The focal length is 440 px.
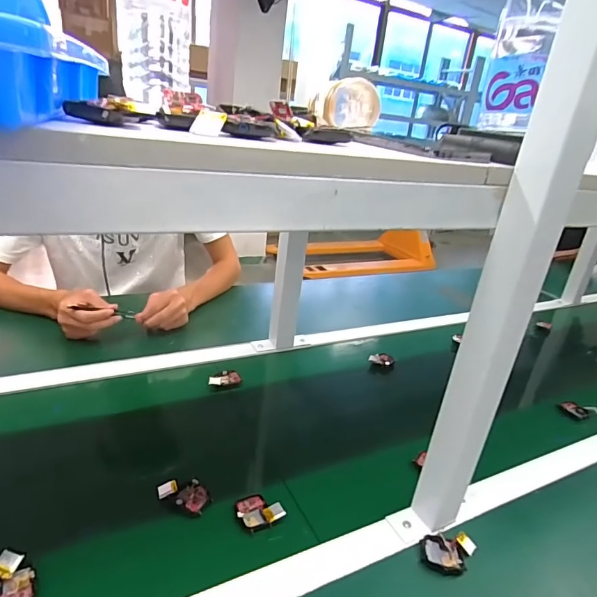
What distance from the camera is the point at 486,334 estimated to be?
1.393ft

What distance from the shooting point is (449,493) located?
49.1 cm

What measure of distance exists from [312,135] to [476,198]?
0.503 feet

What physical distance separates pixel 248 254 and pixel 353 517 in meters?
2.191

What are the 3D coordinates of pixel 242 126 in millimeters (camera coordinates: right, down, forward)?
(-39, -120, 307)

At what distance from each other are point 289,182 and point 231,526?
39.3cm

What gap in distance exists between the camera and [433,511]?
509 millimetres

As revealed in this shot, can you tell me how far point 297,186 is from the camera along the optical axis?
0.986 ft

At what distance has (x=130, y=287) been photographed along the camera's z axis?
1046 mm

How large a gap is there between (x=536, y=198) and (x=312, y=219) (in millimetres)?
200

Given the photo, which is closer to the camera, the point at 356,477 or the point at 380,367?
the point at 356,477

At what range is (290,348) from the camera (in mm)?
862

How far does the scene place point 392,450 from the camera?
2.270ft

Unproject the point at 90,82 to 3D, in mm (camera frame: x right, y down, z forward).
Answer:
(-173, -179, 365)

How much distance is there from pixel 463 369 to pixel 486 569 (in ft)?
0.729

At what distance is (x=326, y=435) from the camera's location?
762 millimetres

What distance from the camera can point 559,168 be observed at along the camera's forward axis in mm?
357

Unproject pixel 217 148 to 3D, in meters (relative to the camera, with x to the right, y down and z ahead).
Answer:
(-0.050, -0.092, 0.271)

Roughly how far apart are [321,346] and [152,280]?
1.514ft

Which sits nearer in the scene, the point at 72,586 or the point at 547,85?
the point at 547,85

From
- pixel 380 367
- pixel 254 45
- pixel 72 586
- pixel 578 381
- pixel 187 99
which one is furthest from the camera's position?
pixel 254 45

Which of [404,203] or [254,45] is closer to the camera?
[404,203]

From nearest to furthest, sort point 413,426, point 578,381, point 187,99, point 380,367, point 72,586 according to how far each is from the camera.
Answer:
point 187,99
point 72,586
point 413,426
point 380,367
point 578,381
